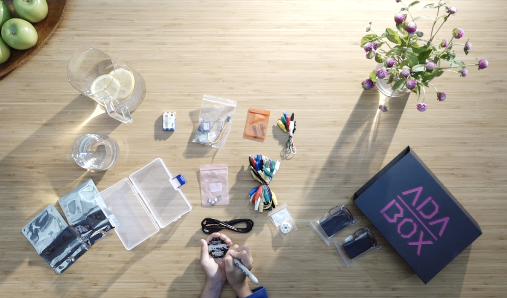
What length does the dark blue adabox box at (417, 214) have? Answer in cm.
23.7
Any idea how wide the silver anti-static bag at (54, 239) is? Answer in cm.
8.8
Tell me if the dark blue adabox box at (417, 214) is wider than 40 cm. (yes/no)
no
